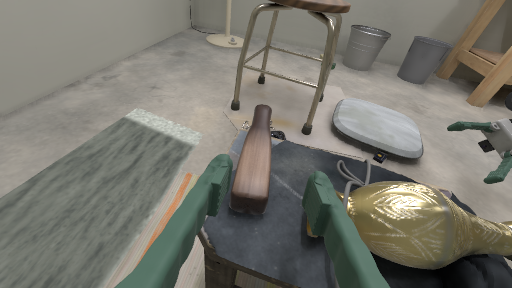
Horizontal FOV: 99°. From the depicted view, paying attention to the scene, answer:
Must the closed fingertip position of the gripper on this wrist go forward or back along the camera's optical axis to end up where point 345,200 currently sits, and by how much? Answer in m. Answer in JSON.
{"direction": "forward", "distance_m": 0.038}

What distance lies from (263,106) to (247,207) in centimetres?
19.6

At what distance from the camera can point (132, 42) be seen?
1285 mm

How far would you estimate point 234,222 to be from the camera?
9.37 inches

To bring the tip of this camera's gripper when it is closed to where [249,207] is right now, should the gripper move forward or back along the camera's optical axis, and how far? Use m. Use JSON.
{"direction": "forward", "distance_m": 0.062}

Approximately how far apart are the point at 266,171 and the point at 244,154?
0.038m

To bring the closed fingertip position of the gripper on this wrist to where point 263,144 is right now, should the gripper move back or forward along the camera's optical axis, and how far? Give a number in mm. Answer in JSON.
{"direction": "forward", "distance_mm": 120}

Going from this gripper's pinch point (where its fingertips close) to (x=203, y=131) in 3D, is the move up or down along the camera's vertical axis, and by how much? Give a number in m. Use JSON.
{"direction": "up", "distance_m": 0.078}

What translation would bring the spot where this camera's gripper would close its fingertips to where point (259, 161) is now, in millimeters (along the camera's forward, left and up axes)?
(93, 5, 9)

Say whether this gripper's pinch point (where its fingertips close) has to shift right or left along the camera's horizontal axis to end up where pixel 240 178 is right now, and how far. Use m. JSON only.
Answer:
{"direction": "left", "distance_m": 0.027}

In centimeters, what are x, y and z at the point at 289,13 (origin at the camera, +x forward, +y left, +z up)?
(180.2, -27.5, 107.2)

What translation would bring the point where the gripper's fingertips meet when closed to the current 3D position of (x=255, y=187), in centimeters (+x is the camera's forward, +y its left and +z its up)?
(6.0, 1.0, -1.6)

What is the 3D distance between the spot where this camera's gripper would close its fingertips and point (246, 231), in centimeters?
8.7

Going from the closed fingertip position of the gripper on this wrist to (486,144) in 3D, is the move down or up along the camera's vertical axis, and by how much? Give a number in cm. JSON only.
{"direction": "up", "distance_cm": 2.9}

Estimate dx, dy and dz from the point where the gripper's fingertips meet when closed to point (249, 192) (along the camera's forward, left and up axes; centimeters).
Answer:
(5.4, 1.6, -2.0)

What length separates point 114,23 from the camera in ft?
3.704

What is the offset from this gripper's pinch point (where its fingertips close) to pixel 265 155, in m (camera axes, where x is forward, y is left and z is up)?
(0.103, -0.002, 0.016)

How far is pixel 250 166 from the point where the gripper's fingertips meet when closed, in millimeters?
86

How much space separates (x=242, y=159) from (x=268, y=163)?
0.105ft

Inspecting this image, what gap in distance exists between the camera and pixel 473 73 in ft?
5.931
